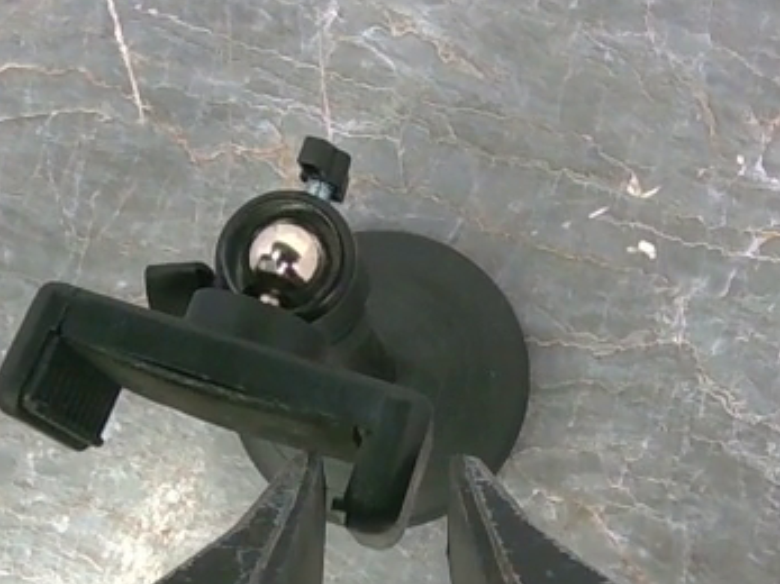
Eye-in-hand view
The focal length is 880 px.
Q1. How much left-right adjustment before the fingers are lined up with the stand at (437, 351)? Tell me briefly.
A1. Maybe 1.7 cm to the right.

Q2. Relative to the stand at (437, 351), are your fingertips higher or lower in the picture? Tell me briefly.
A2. The fingertips are lower in the picture.

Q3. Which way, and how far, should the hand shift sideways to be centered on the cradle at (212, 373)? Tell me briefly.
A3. 2.9 cm to the left, approximately.

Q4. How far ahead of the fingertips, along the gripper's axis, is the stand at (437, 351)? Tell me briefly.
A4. 12.5 cm forward.

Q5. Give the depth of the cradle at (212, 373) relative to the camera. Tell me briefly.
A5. Estimated at 14.9 cm.

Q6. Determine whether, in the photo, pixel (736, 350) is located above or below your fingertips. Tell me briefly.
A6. In the photo, pixel (736, 350) is above the fingertips.

